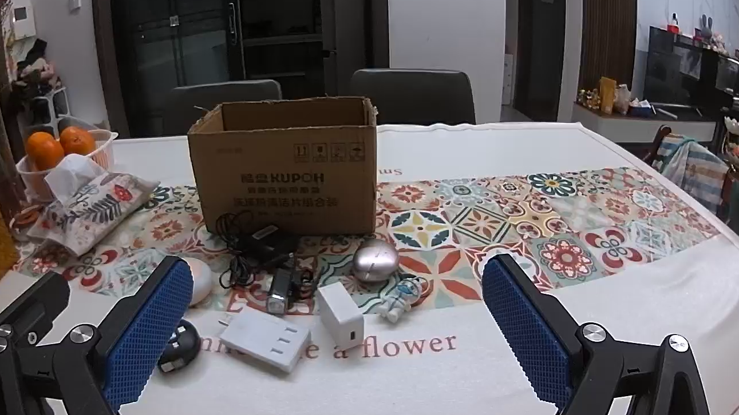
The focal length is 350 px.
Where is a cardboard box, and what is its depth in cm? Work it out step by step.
Location: (296, 162)
Edges: (193, 169), (375, 164)
Size in the image = sqrt((375 - 193)^2 + (169 - 164)^2) = 182 px
True size: about 22.5 cm
Distance from the camera = focal length * true size / size in the image = 350 * 22.5 / 182 = 43.3 cm
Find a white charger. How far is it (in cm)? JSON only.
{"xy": [341, 316], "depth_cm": 27.8}
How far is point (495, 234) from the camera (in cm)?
43.7
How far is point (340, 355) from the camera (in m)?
0.286
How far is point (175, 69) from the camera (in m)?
1.748
